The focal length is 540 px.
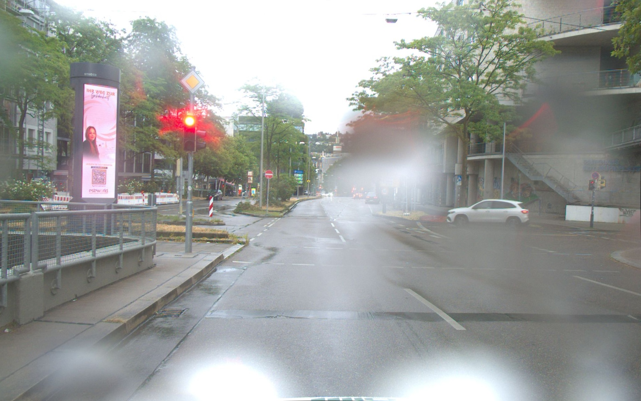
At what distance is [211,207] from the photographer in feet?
90.2

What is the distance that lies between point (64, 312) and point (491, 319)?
5.22 m

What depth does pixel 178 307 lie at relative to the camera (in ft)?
24.3

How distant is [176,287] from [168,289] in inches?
11.2

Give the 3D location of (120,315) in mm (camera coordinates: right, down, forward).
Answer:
(-2347, 1290, 6162)

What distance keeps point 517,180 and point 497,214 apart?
16.9 meters

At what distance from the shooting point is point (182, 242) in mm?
16119

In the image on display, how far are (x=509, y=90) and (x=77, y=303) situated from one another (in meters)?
34.9

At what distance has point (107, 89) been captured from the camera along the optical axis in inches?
655

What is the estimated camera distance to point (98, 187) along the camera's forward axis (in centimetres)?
1660

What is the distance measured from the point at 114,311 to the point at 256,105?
42204 millimetres

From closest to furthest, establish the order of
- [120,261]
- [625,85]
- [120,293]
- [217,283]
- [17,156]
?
[120,293] → [120,261] → [217,283] → [625,85] → [17,156]

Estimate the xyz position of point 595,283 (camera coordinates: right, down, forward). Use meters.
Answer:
(5.10, 1.56, 10.20)

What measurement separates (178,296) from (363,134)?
34614mm

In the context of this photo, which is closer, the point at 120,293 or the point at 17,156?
the point at 120,293

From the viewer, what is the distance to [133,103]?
56383 millimetres

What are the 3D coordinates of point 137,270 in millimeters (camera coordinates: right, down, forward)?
(-3214, 1199, 9212)

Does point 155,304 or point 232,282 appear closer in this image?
point 155,304

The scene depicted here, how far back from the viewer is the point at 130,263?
29.3 ft

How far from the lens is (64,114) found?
33825mm

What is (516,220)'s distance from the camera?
2883 cm

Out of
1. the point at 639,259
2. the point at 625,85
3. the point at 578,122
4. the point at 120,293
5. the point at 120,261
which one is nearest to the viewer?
the point at 120,293

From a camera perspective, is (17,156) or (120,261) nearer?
(120,261)
